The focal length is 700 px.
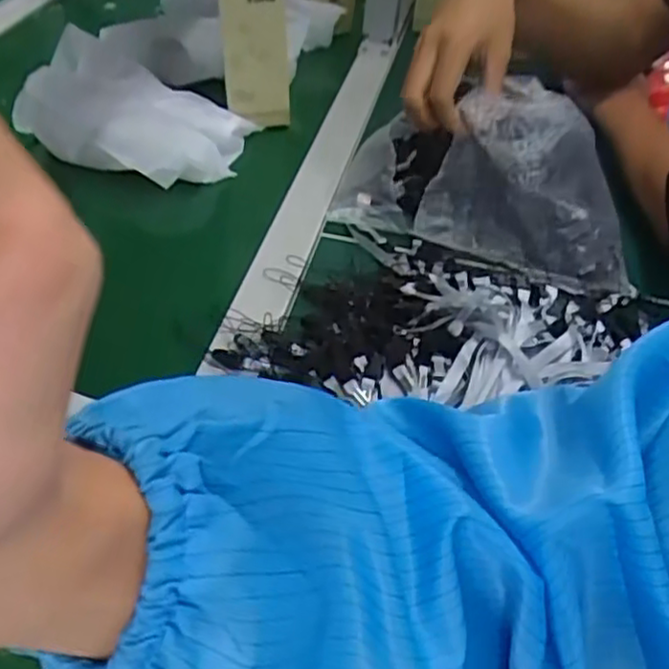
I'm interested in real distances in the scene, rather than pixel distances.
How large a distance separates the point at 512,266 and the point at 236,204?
27.6 cm

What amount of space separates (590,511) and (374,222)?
1.305 ft

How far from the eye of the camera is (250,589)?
169 millimetres

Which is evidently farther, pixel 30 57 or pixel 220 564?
pixel 30 57

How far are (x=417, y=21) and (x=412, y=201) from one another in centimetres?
51.5

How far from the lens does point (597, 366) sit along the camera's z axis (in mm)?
423

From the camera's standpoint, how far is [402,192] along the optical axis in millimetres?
596

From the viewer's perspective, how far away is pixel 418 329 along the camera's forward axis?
1.463 feet

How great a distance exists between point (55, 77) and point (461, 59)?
376 mm

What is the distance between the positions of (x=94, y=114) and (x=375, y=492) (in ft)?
1.651

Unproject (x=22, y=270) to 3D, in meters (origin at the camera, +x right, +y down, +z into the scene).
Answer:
(-0.048, -0.010, 0.108)

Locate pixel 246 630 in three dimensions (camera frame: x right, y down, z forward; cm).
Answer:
(-2.1, 7.0, 16.7)

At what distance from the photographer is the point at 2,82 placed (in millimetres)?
671

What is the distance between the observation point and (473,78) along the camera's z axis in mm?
608

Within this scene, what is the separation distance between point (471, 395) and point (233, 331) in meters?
0.172

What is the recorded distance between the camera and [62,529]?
13.6 centimetres

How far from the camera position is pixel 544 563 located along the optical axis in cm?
23.9

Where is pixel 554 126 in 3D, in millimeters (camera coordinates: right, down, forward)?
(181, -171, 577)

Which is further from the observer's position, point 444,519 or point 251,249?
point 251,249

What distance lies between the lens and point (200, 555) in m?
0.162

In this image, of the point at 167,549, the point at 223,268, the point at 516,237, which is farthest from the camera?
the point at 223,268

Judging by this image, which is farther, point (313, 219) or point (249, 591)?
point (313, 219)

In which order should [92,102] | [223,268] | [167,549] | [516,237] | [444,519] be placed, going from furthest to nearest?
1. [223,268]
2. [92,102]
3. [516,237]
4. [444,519]
5. [167,549]
